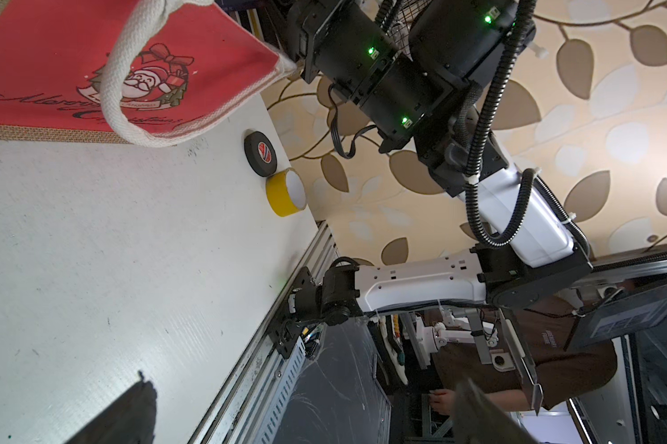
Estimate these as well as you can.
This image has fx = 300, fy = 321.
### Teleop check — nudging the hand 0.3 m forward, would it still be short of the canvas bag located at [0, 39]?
No

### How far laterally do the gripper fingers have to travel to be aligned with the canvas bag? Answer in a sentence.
The lateral offset of the canvas bag from the gripper fingertips is 0.189 m to the left.

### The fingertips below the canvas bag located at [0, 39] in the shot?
Yes.

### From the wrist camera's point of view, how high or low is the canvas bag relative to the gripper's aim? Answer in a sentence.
In the tool frame, the up-or-down offset from the tool line to the canvas bag is 0.103 m up.

